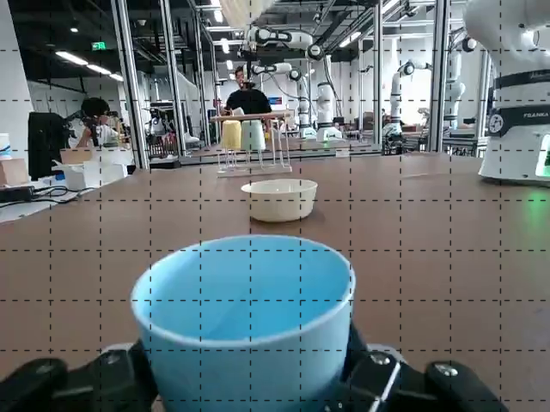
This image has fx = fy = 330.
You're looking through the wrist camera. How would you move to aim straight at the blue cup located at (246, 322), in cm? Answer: 0.6 cm left and 0.2 cm down.
